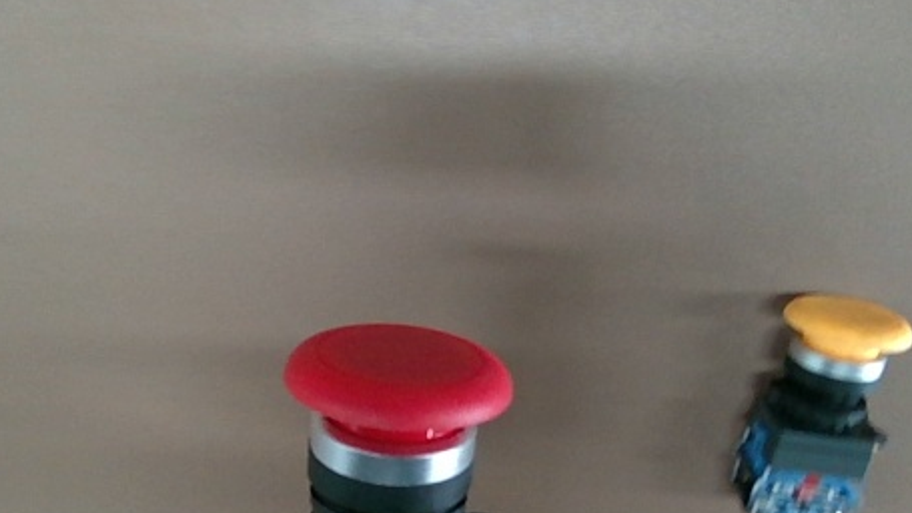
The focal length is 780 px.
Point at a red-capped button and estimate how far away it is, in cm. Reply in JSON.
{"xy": [395, 385], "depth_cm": 13.2}
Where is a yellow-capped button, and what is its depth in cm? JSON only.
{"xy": [840, 327], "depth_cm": 24.9}
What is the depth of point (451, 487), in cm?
13.8
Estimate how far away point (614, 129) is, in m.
0.258
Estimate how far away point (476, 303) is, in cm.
28.4
